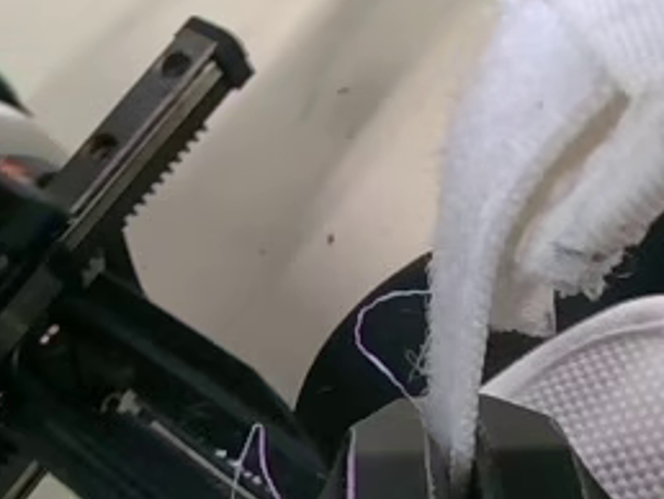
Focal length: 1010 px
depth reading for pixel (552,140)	7.2 cm
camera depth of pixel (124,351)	16.2 cm
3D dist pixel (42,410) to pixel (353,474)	9.5 cm
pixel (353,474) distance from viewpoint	7.7 cm
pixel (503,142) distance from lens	7.5 cm
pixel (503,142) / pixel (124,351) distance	10.1 cm
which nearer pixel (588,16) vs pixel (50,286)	Pixel (588,16)
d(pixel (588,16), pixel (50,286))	11.2 cm
